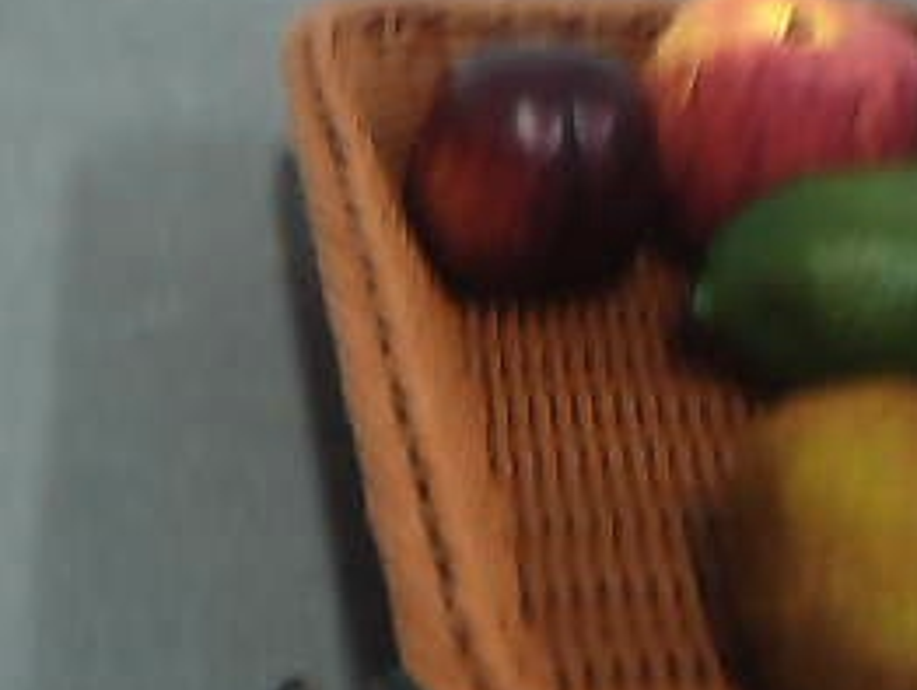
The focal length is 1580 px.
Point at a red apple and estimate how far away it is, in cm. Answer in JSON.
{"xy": [785, 92], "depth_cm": 37.8}
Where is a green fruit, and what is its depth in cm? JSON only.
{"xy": [883, 267], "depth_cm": 34.2}
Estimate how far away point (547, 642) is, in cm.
30.1
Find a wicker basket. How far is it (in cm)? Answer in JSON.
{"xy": [414, 418], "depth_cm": 27.0}
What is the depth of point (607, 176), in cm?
38.0
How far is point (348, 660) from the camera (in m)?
0.31
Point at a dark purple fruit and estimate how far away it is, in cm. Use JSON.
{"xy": [533, 162], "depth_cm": 37.3}
